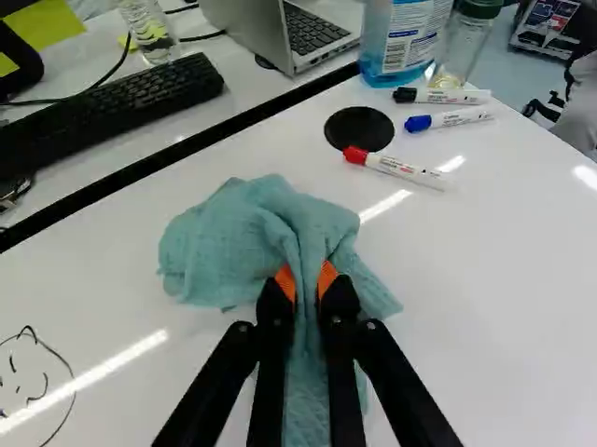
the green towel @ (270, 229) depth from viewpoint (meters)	0.168
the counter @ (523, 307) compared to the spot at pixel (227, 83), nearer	counter @ (523, 307)
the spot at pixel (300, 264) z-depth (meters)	0.149
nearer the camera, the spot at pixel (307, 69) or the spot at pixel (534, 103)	spot at pixel (307, 69)
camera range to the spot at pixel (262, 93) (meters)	0.334
